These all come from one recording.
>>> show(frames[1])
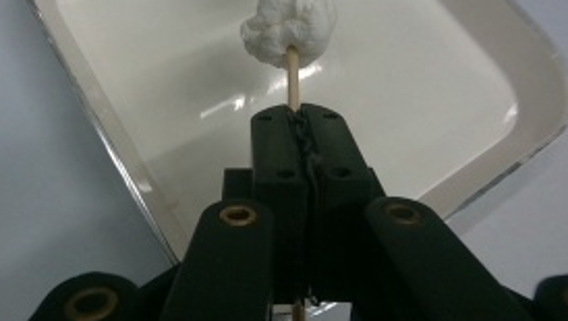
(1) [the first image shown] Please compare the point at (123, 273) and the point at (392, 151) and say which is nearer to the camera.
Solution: point at (123, 273)
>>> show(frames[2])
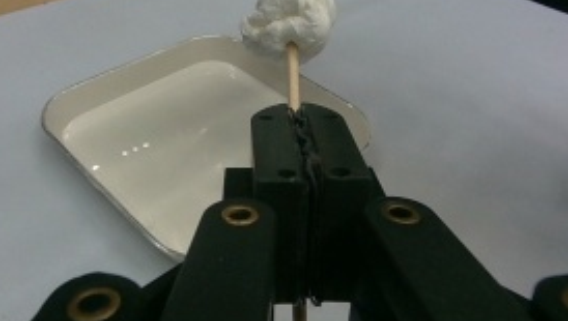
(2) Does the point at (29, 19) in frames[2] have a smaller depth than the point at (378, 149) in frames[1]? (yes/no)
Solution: no
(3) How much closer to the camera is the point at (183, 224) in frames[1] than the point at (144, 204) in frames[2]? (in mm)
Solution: 99
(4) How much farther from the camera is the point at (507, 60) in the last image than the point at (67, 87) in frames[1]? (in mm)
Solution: 254
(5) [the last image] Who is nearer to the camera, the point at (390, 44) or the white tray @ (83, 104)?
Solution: white tray @ (83, 104)
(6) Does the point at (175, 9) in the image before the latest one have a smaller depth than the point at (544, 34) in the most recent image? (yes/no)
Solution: yes
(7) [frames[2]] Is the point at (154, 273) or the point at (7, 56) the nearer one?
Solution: point at (154, 273)
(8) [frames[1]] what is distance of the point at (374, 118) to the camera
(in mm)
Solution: 154
